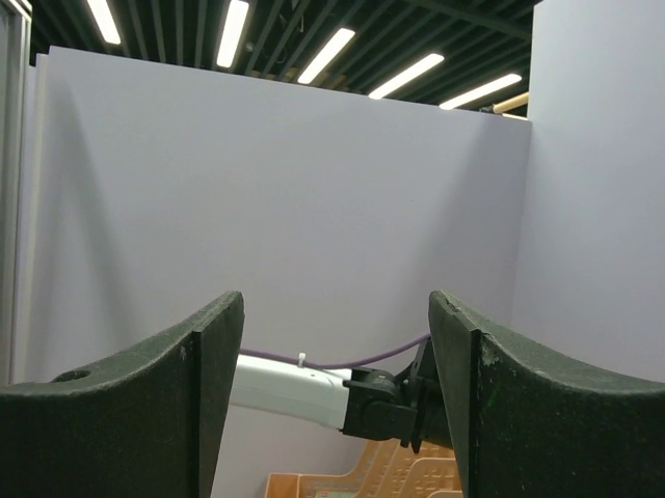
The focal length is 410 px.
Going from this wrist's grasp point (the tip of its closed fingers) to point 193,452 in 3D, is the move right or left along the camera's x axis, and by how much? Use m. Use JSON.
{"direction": "left", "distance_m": 0.034}

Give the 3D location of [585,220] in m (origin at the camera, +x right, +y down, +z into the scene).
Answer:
(0.486, -0.067, 0.799)

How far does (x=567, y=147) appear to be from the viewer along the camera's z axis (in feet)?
2.779

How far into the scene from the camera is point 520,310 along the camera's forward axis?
3.171 feet

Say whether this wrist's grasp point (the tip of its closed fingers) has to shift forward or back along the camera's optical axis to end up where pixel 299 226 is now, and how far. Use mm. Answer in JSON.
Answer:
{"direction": "forward", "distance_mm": 711}

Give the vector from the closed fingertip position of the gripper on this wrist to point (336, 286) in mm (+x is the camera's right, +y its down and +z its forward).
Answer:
(-6, 54, 737)

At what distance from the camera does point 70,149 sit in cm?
75.2

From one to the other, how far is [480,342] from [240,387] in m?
0.395

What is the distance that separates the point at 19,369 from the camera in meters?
0.746

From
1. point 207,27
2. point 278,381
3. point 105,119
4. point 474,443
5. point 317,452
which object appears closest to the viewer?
point 474,443

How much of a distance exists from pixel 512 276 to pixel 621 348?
29.7 centimetres

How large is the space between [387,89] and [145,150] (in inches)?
124.09

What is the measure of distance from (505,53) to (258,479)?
3040 millimetres

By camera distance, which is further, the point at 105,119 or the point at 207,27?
the point at 207,27

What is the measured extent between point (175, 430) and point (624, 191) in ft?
2.794

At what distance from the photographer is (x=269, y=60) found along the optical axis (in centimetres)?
324.4

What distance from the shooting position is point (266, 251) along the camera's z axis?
848 mm

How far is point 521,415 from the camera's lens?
0.074 m

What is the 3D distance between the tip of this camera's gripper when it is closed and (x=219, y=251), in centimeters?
71.9

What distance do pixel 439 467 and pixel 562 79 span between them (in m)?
0.811

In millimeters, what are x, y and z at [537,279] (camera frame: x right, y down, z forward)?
(447, 57, 915)

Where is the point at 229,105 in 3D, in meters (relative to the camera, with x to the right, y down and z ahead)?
(-0.220, -0.298, 0.811)

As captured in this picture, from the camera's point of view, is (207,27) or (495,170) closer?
(495,170)

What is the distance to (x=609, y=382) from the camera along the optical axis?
65 millimetres

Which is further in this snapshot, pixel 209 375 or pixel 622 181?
pixel 622 181

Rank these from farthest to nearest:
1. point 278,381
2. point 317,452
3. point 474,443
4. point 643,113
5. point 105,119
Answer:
1. point 317,452
2. point 105,119
3. point 643,113
4. point 278,381
5. point 474,443

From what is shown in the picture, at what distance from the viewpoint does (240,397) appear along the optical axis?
1.456 feet
